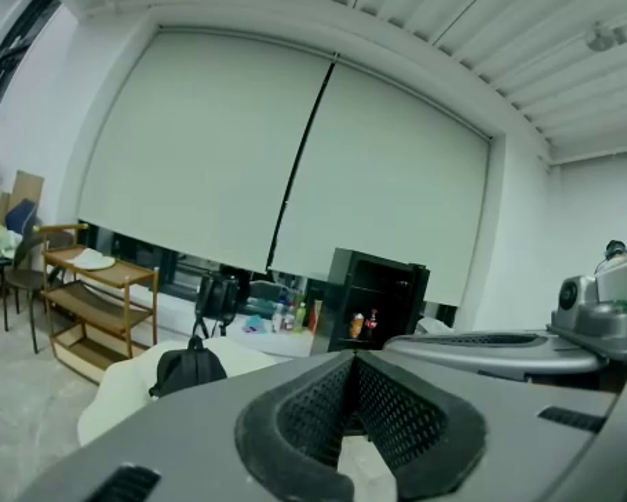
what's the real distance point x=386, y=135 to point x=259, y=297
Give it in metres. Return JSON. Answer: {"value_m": 1.77}
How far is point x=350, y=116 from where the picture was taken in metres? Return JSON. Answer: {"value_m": 1.39}
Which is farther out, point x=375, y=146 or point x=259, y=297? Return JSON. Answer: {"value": "point x=259, y=297"}
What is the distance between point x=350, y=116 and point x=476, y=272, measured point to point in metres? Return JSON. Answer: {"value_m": 1.71}
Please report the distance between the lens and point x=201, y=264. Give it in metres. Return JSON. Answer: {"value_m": 2.04}
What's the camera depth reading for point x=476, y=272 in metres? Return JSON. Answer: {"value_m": 1.52}
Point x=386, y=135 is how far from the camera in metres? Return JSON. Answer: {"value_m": 1.42}
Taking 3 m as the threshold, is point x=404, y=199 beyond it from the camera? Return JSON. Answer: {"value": false}
